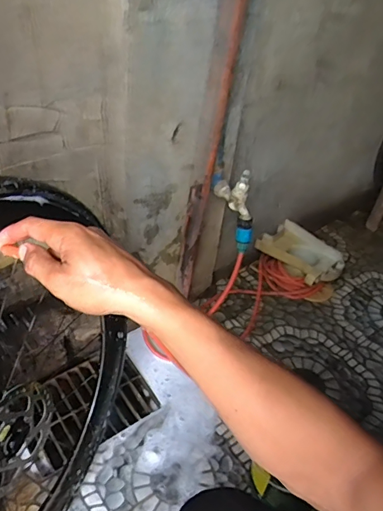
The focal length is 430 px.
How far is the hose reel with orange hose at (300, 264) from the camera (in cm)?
131.7
